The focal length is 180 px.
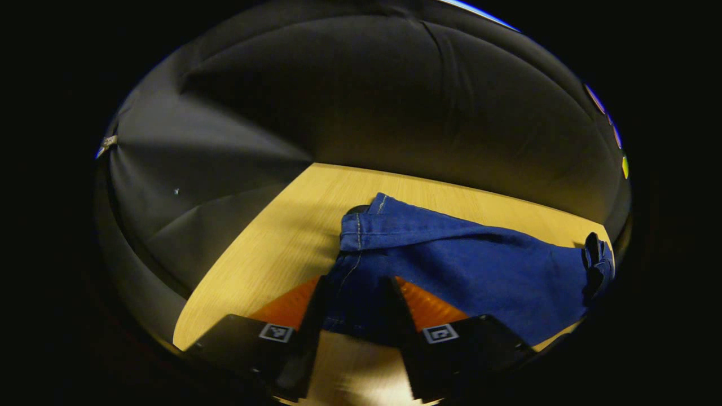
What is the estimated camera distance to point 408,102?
0.165 m

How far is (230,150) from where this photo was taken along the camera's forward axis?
0.698 ft

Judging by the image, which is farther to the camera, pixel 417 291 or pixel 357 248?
pixel 357 248

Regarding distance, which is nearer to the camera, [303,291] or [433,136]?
[303,291]

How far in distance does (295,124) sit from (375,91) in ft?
0.392

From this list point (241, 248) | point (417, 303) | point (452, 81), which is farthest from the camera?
point (241, 248)

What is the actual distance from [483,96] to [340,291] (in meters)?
0.268

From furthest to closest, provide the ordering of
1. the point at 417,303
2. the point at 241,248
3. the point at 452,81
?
the point at 241,248 → the point at 452,81 → the point at 417,303

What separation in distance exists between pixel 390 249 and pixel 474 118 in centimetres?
19.6

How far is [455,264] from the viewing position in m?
0.143

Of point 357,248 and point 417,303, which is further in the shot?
point 357,248

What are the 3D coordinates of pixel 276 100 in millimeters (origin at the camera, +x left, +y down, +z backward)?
(109, -156, -177)

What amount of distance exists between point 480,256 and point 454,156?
0.506 feet

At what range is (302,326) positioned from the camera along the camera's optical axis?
6.5cm

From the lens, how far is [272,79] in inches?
5.81

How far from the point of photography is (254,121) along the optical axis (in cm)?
20.7

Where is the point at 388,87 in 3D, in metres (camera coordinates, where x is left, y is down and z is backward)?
(-0.030, -0.144, -0.152)

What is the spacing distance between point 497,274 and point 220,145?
1.337ft

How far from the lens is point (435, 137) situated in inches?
7.90

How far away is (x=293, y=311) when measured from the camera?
0.251 ft

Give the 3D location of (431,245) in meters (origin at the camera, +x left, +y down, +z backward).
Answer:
(-0.068, 0.043, -0.160)

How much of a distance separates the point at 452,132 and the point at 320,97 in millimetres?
167

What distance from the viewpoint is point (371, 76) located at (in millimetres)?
142
